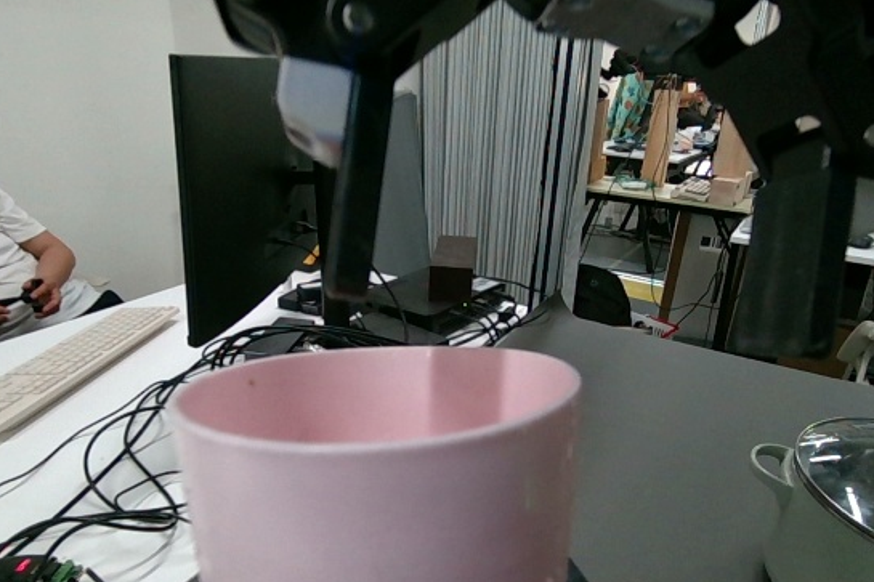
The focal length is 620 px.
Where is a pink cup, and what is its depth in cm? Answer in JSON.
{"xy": [382, 493], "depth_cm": 8.6}
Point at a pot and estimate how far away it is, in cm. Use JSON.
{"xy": [863, 542], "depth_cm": 48.6}
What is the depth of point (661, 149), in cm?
261.9
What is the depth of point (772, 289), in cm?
20.2
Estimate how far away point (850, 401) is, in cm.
97.3
